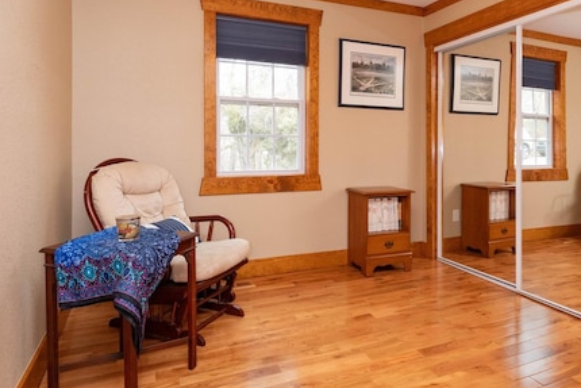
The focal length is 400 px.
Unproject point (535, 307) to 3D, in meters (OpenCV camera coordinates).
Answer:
(1.75, 0.80, 2.74)

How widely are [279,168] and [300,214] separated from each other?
0.47 metres

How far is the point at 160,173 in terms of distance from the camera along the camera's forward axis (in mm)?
2919

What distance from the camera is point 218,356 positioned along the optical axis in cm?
225

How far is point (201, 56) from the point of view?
10.8ft

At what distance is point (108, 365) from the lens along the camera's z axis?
7.29 ft

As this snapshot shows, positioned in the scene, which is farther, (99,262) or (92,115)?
(92,115)

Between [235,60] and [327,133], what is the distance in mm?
1047

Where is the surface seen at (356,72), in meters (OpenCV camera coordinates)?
(0.64, -1.18, 3.71)

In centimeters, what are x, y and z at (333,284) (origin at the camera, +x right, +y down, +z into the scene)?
(37, 74, 333)

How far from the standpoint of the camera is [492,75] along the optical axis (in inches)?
133

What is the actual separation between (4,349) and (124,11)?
2.47 m

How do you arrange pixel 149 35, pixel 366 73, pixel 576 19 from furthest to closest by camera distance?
pixel 366 73, pixel 149 35, pixel 576 19

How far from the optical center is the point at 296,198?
3659 millimetres

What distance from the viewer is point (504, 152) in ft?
11.1

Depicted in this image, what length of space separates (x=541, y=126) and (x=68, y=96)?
140 inches

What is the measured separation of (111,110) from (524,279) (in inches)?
140

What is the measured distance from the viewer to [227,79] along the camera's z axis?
136 inches

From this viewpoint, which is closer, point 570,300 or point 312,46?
point 570,300

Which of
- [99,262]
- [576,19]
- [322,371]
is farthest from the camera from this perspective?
[576,19]

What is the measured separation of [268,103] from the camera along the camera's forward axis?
357 centimetres

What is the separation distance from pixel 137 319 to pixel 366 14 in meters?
3.31

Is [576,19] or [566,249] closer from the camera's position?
[576,19]
